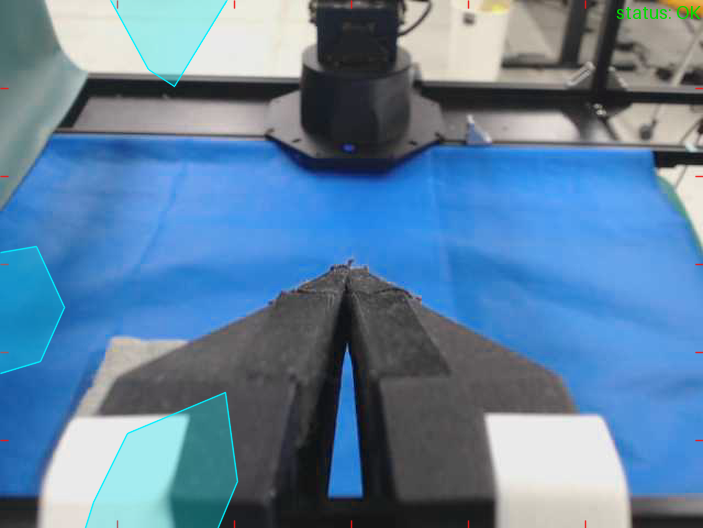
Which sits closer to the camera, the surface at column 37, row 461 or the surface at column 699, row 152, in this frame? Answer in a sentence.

Of the surface at column 37, row 461 and the surface at column 699, row 152, the lower depth value goes to the surface at column 37, row 461.

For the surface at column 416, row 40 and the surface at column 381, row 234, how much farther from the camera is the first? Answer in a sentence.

The camera's distance to the surface at column 416, row 40 is greater than its distance to the surface at column 381, row 234 by 233.6 centimeters.

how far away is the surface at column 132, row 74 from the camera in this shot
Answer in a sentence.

The camera is separated from the surface at column 132, row 74 by 91.3 centimeters.

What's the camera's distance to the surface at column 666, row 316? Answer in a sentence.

The surface at column 666, row 316 lies at roughly 56.0 centimeters from the camera.

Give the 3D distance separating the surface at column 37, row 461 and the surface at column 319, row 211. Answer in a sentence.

The 3D distance between the surface at column 37, row 461 and the surface at column 319, row 211 comes to 58.3 centimeters.

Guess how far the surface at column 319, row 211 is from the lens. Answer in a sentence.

The distance between the lens and the surface at column 319, row 211 is 67.0 centimeters.

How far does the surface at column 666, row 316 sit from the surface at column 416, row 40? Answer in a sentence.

The direct distance between the surface at column 416, row 40 and the surface at column 666, row 316 works out to 261.0 centimeters.

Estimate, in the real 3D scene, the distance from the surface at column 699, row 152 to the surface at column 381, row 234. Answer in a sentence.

The actual distance between the surface at column 699, row 152 and the surface at column 381, row 234 is close to 38.3 centimeters.

